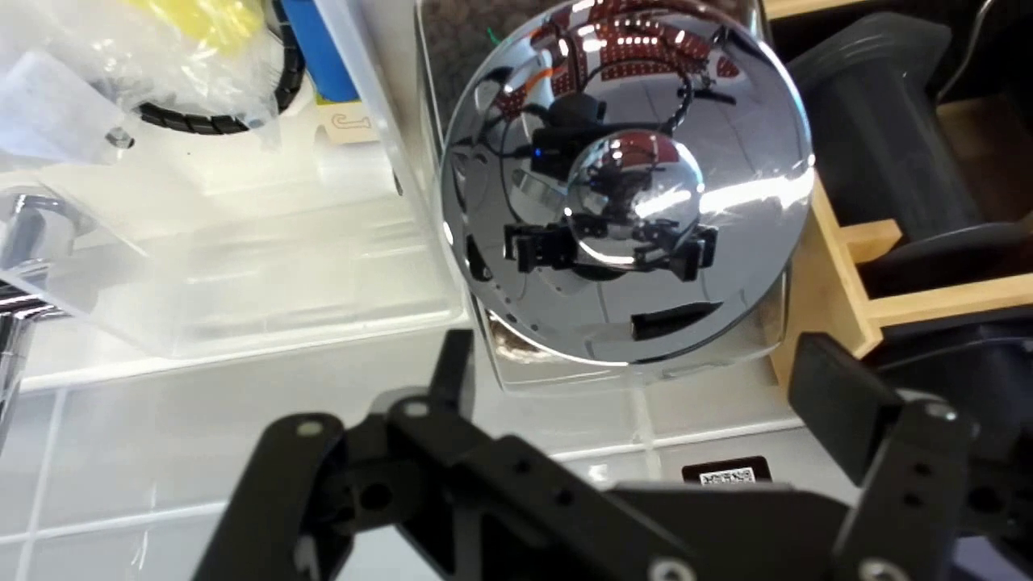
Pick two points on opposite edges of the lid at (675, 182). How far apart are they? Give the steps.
Real span: about 12.8 cm
Endpoints: (441, 182), (813, 182)
Apparent span = 813 - 441 = 372 px
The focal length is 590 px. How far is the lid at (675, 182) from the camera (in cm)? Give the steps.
Depth = focal length * real span / apparent span = 590 * 12.8 / 372 = 20.3 cm
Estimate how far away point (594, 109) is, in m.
0.198
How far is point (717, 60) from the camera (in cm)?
18.8
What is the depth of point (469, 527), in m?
0.096
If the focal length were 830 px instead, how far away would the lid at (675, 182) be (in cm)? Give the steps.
Depth = focal length * real span / apparent span = 830 * 12.8 / 372 = 28.6 cm
